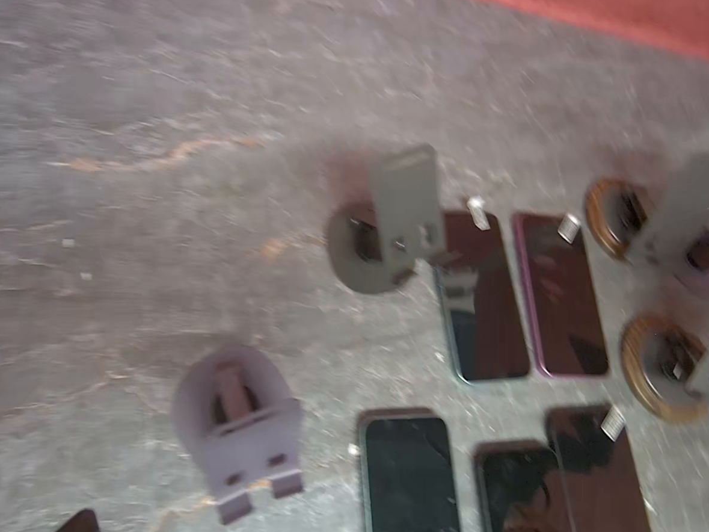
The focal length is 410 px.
Q: Based on this photo, what's the distance between the dark phone @ (472, 278) and the phone stand @ (385, 233)?
1: 12 mm
2: 26 mm
3: 122 mm
4: 57 mm
A: 3
Q: Can I get the width of the phone stand @ (385, 233)?
1: 96 mm
2: 22 mm
3: 46 mm
A: 1
Q: The dark phone @ (472, 278), length end to end?
1: 43 mm
2: 78 mm
3: 144 mm
4: 23 mm
A: 3
Q: Which of these two is further from the camera: the phone stand @ (385, 233), the dark phone @ (472, 278)?
1: the phone stand
2: the dark phone
A: 2
